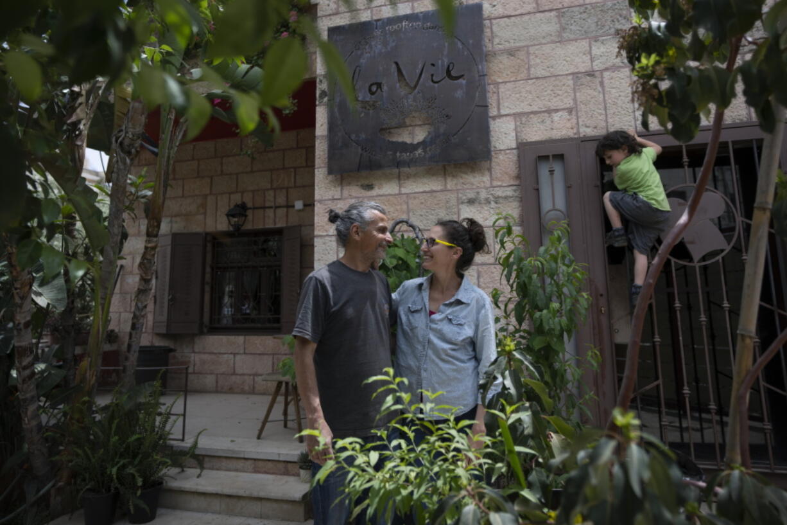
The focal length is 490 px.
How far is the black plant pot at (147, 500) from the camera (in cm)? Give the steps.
Opposite edges: (151, 482), (141, 524)
Real size: about 28.2 cm
Apparent size = sqrt((151 - 141)^2 + (524 - 482)^2) = 43 px
Depth = focal length * real size / apparent size = 490 * 28.2 / 43 = 321.3 cm
